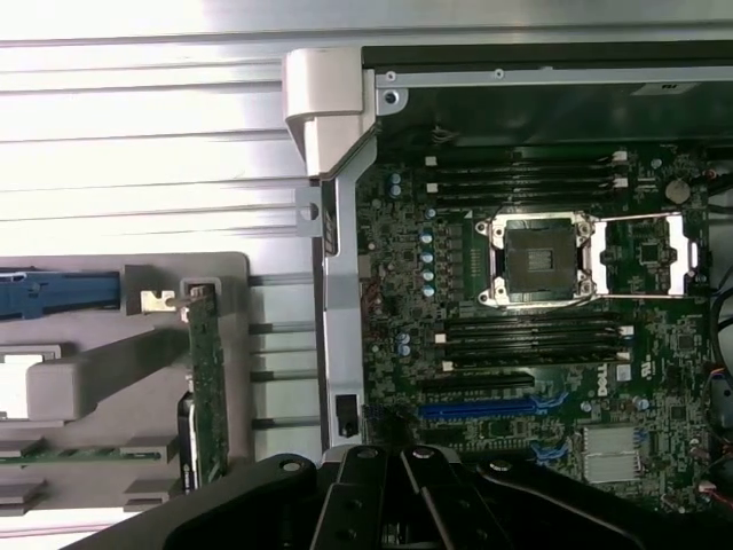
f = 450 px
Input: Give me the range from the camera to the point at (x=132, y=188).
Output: Close to 36.9 cm.
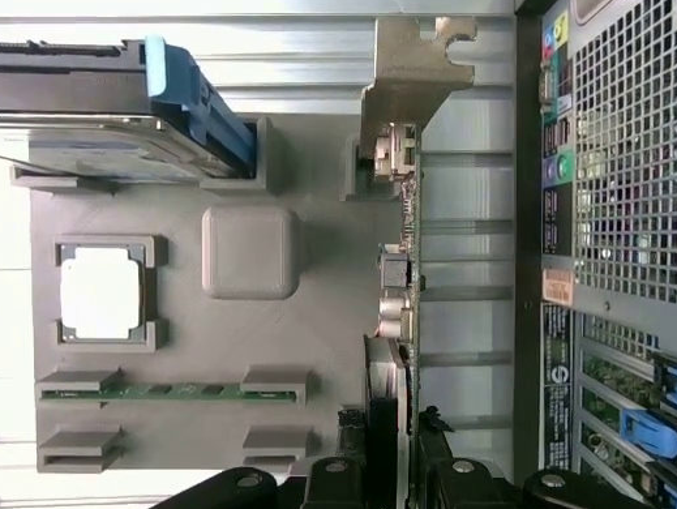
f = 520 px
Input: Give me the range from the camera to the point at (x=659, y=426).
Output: Close to 16.7 cm.
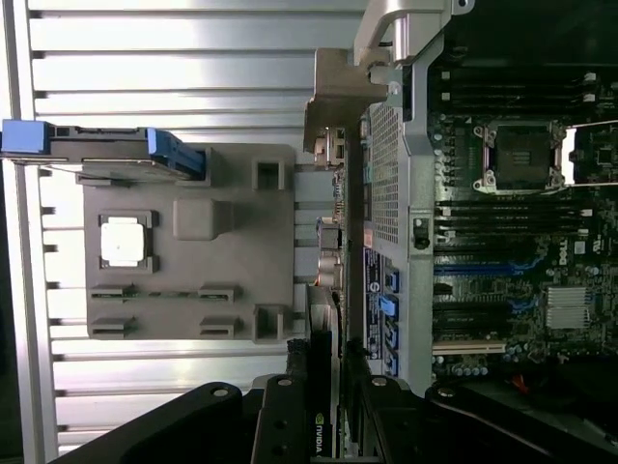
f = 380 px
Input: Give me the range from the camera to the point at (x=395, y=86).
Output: Close to 25.1 cm.
